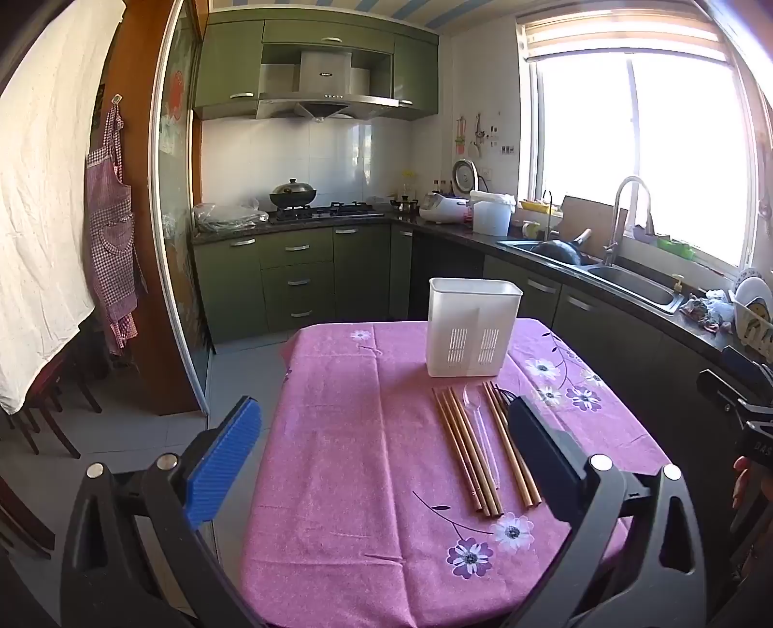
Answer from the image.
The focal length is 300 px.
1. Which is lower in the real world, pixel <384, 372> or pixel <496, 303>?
pixel <384, 372>
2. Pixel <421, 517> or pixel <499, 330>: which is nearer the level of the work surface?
pixel <421, 517>
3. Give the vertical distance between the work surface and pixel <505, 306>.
13.8 cm
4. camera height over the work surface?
30.8 cm
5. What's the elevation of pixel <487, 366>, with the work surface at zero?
2.2 cm
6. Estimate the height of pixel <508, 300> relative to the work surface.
14.8 cm
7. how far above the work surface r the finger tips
22.0 cm
